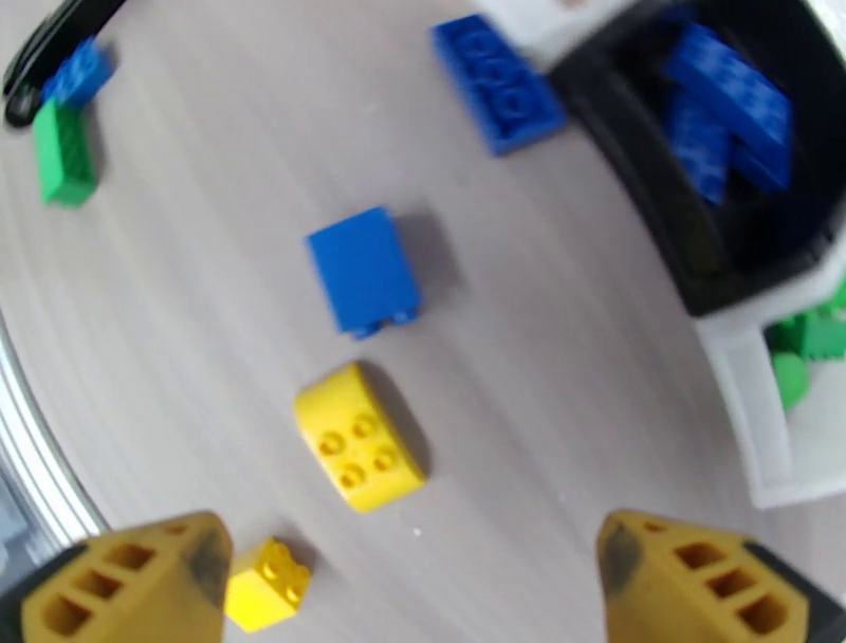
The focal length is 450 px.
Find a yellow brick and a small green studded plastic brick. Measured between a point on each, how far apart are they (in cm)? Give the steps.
Yellow brick: pixel (353, 440), depth ≈ 17.4 cm
Small green studded plastic brick: pixel (66, 168), depth ≈ 15.9 cm
Gap across the image ≈ 20.4 cm
Depth gap = 17.4 − 15.9 = 1.5 cm
Distance = √(gap across the image² + depth gap²) = √(20.4² + 1.5²) = 20.5 cm
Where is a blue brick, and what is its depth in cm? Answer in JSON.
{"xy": [515, 108], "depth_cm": 16.5}
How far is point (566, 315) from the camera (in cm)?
18.9
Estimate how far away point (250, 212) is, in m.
0.187
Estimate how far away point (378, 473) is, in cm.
17.2
